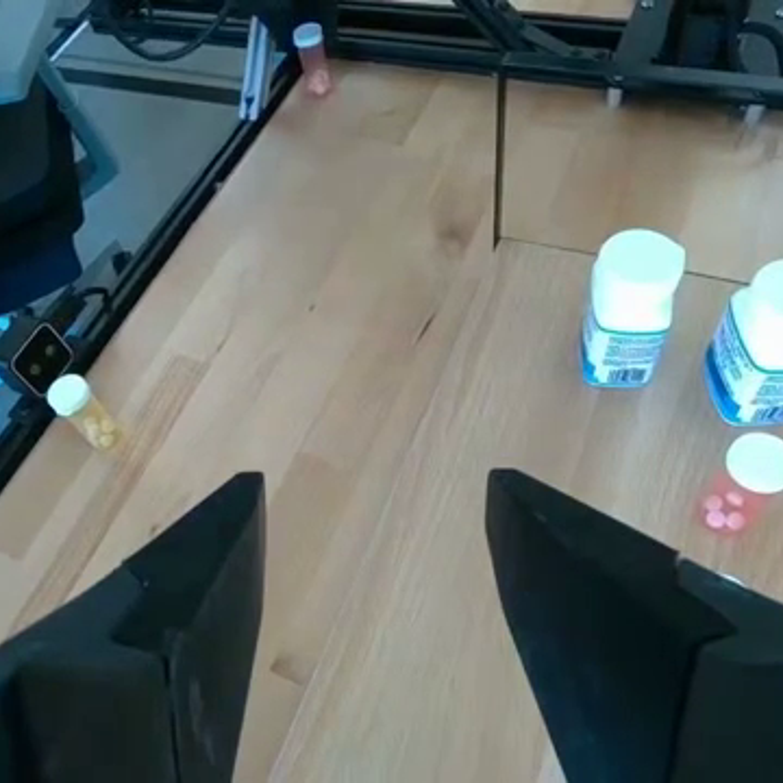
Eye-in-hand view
Looking at the image, how far left or right of the fingertips is the white-capped bottle at pixel (638, 268) (m)? 0.145 m to the right, roughly.
The small pink bottle at pixel (760, 470) within 0.16 m of the fingers' ends? No.
Could you estimate how far the white-capped bottle at pixel (638, 268) is from the camera (m)? About 0.341 m.
